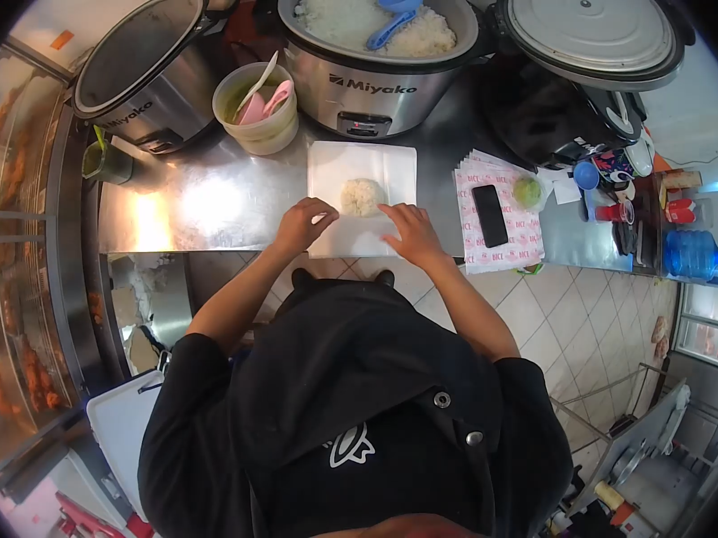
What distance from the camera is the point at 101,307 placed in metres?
0.580

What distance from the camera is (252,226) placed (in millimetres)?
624

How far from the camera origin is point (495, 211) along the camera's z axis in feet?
2.210

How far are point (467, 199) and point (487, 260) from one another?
0.170m

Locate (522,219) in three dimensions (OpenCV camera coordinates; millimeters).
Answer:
(471, -148, 685)

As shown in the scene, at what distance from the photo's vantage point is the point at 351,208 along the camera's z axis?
2.023 ft

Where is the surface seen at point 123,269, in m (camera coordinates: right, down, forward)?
(-1.416, -0.013, 1.210)

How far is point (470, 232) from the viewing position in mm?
667

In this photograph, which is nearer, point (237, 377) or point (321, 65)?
point (237, 377)

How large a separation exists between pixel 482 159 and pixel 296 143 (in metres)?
0.521

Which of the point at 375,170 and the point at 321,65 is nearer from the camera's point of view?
the point at 321,65

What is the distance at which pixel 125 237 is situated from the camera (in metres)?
0.581

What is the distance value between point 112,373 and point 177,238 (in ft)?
1.741

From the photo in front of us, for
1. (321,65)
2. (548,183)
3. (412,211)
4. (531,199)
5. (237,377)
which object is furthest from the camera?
(548,183)

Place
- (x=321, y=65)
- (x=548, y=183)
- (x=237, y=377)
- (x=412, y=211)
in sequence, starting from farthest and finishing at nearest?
(x=548, y=183) > (x=412, y=211) > (x=321, y=65) > (x=237, y=377)

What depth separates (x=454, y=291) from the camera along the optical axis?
19.48 inches

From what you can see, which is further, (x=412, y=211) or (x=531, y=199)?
(x=531, y=199)

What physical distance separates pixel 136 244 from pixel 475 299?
85.6 cm

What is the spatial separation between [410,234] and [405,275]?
41.79 inches

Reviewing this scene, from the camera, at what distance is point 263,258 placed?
0.451 m

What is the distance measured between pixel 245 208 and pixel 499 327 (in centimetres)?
60.4

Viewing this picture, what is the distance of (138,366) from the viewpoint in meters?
1.242

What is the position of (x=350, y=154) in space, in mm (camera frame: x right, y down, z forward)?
(-19, -278, 628)
